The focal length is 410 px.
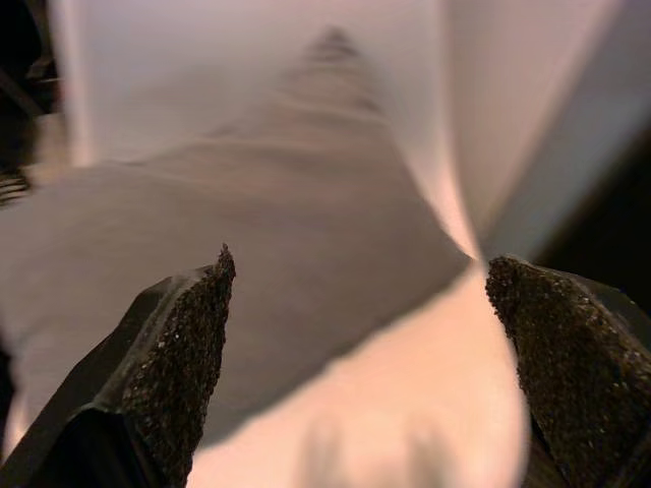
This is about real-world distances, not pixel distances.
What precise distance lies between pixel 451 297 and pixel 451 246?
5.8cm

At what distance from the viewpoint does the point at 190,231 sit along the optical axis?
31.0 centimetres

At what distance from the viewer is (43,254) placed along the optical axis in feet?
0.996

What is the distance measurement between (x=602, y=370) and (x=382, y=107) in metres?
0.384

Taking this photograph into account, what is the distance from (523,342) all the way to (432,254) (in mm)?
293

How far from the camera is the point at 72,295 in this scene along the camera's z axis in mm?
290

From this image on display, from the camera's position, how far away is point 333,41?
400 mm

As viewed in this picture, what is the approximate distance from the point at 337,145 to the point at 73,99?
25.4 cm

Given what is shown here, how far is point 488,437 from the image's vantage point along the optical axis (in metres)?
0.346

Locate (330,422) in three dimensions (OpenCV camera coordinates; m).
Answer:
(0.000, 0.161, 0.356)

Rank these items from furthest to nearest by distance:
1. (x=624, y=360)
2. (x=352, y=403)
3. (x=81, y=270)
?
(x=352, y=403) → (x=81, y=270) → (x=624, y=360)

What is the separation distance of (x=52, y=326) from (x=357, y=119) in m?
0.294

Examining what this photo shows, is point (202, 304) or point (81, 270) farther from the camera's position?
point (81, 270)

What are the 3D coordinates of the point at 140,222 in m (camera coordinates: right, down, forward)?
(-0.141, -0.011, 0.307)

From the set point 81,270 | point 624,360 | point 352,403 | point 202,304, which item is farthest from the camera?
point 352,403

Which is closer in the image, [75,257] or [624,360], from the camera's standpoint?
[624,360]

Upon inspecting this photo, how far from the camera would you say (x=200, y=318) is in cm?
8.6

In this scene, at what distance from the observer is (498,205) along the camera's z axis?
493 millimetres

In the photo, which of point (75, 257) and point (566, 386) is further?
point (75, 257)

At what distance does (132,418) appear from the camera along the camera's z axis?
2.35 inches

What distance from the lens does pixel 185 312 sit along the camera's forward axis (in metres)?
0.078

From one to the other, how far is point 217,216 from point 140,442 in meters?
0.266

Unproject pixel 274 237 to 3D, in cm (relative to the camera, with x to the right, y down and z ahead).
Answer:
(-4.3, 0.0, 32.1)
